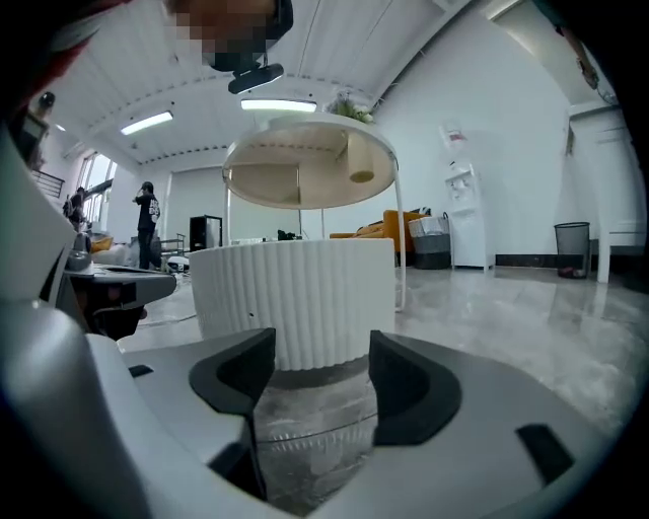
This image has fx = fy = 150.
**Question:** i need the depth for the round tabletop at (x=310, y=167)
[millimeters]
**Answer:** 458 mm.

